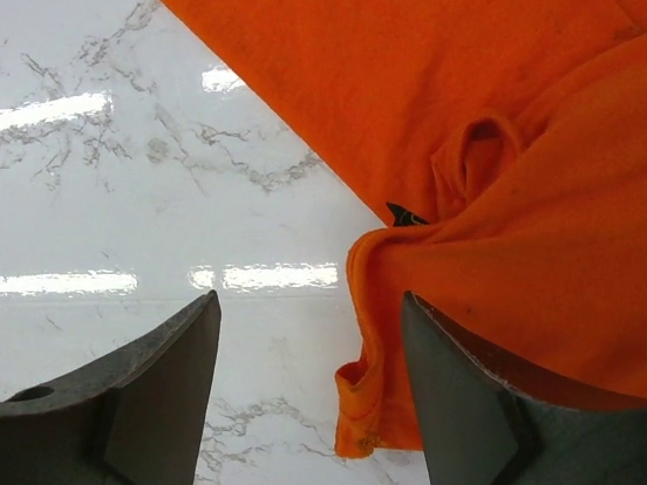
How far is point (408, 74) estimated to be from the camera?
192mm

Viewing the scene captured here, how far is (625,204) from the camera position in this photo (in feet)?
0.47

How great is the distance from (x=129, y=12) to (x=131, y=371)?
0.21m

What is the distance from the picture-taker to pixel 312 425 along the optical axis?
234 mm

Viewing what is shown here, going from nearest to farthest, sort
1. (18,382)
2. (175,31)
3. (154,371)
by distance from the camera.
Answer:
(154,371) → (175,31) → (18,382)

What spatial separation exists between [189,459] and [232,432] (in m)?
0.14

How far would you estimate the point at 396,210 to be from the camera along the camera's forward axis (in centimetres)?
18.3

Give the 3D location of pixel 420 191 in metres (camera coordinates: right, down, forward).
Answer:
(0.041, -0.022, 0.196)

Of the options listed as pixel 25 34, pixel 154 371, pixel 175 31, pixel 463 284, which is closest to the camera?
pixel 154 371

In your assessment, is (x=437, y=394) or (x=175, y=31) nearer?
(x=437, y=394)

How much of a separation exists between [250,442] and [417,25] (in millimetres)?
220

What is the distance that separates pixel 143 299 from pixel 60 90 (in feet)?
0.40

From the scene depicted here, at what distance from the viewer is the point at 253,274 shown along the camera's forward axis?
0.23m

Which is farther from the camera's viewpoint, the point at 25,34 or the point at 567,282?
the point at 25,34

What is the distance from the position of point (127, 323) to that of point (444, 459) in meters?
0.20

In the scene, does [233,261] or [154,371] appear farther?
[233,261]

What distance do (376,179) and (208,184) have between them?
8.6 centimetres

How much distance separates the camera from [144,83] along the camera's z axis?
23.0 centimetres

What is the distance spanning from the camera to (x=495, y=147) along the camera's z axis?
0.559ft

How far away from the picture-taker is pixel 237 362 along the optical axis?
240mm

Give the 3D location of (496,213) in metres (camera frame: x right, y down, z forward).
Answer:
(0.056, -0.009, 0.150)

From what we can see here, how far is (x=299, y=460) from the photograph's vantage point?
0.785ft

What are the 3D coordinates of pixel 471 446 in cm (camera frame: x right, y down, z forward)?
(2.8, 3.9, 8.7)
